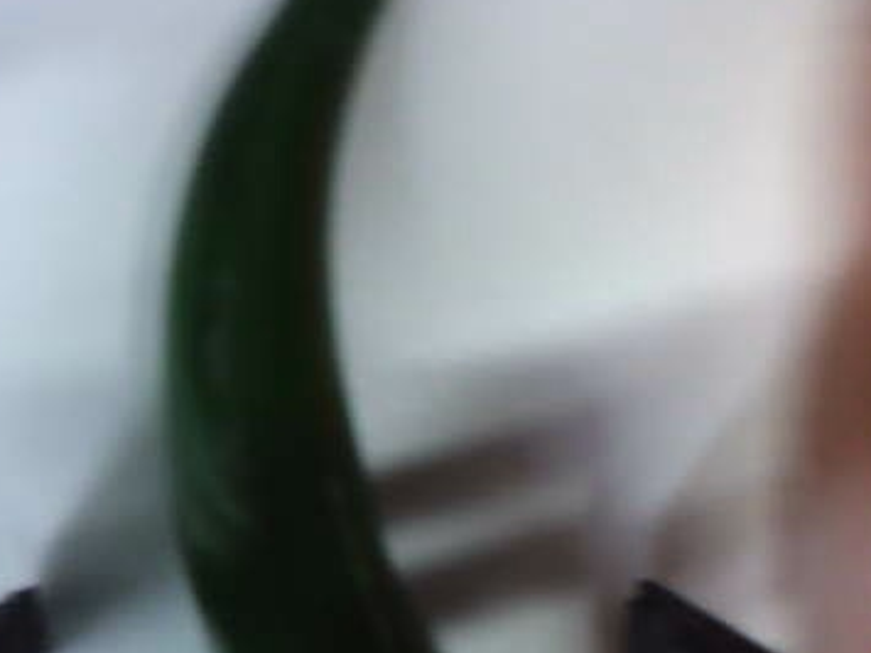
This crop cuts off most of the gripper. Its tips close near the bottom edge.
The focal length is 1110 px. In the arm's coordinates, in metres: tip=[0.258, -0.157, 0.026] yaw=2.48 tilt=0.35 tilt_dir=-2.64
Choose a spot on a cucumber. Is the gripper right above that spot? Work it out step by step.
Cucumber: at (278, 448)
Going straight down, the gripper lands at: (331, 624)
Error right in the picture ≈ -0.007 m
Error up in the picture ≈ 0.022 m
Picture right, in the arm's axes = (cos(yaw), sin(yaw)) = (cos(2.48), sin(2.48)) = (-0.789, 0.614)
Picture up, in the arm's axes = (-sin(yaw), cos(yaw)) = (-0.614, -0.789)
Move = error right × picture right + error up × picture up = -0.007 × (-0.789, 0.614) + 0.022 × (-0.614, -0.789) = (-0.008, -0.022) m
New position = tip + move = (0.258, -0.157) + (-0.008, -0.022) = (0.250, -0.179) m
Length of the move = √((-0.008)² + (-0.022)²) = 0.023 m
Lined up (within 0.02 m)? 0.023 ≥ 0.02, so no
